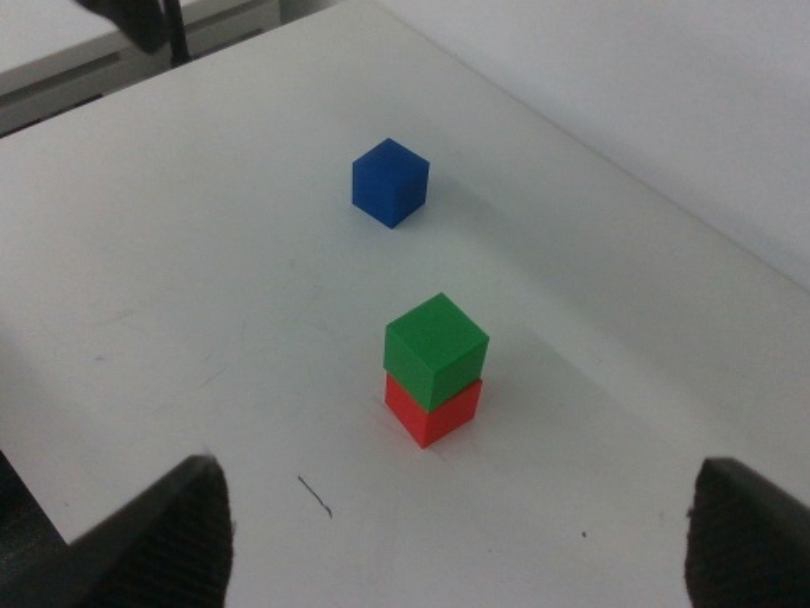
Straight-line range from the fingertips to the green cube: 14.9 inches.
